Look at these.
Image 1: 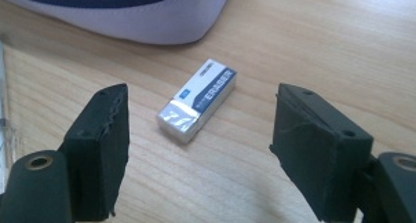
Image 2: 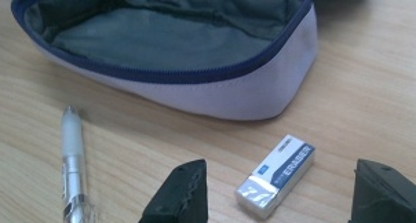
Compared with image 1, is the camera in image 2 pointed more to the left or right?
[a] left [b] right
[a]

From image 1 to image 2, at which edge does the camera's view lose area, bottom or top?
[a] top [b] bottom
[b]

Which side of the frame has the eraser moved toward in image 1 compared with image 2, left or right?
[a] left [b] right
[a]

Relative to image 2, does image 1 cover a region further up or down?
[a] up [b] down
[b]

